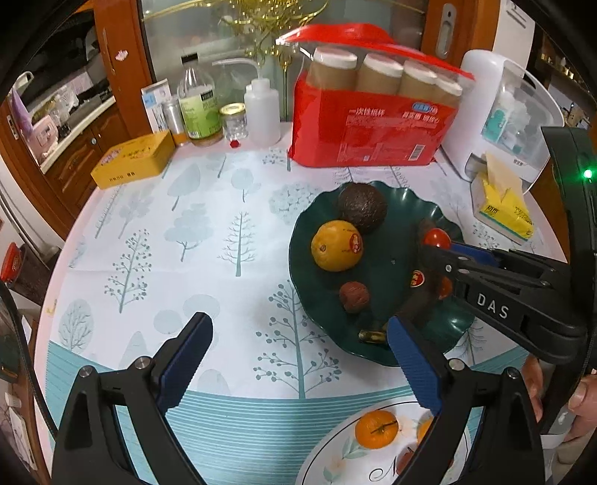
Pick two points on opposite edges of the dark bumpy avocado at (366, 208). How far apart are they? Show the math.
Actual size ~ 5.9 cm
Edges: (341, 191), (383, 220)
Apparent size = sqrt((383 - 341)**2 + (220 - 191)**2) = 51 px
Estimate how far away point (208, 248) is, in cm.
27.3
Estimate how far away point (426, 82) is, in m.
0.221
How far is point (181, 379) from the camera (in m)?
0.073
